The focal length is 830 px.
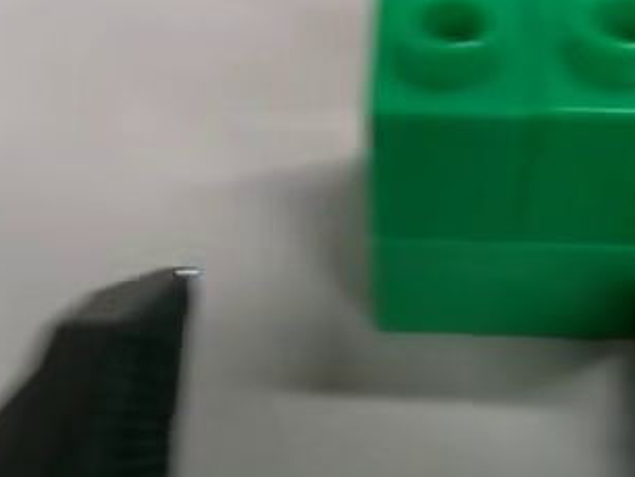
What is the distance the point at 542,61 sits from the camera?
0.256 feet

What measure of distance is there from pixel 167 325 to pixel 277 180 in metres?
0.030

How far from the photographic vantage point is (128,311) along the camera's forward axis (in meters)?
0.083

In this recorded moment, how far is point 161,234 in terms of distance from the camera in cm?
10.8

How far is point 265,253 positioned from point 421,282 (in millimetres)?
21

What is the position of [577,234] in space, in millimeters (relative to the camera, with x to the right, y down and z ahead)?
(27, 0, 85)

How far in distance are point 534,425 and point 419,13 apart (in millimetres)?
45

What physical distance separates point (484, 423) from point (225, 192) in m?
0.046

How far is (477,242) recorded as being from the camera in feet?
0.288

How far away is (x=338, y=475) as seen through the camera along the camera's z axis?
86mm

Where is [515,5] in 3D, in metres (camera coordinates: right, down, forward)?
(0.020, -0.024, 0.083)

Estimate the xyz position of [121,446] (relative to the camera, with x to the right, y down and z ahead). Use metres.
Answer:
(-0.017, 0.018, 0.072)

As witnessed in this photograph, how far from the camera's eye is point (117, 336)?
7.7 centimetres

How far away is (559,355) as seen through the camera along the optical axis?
93 millimetres

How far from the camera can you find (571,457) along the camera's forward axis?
8.6 centimetres

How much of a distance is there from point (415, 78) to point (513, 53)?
10 millimetres

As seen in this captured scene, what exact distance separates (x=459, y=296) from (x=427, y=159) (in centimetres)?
2.3

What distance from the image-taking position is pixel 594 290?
93mm
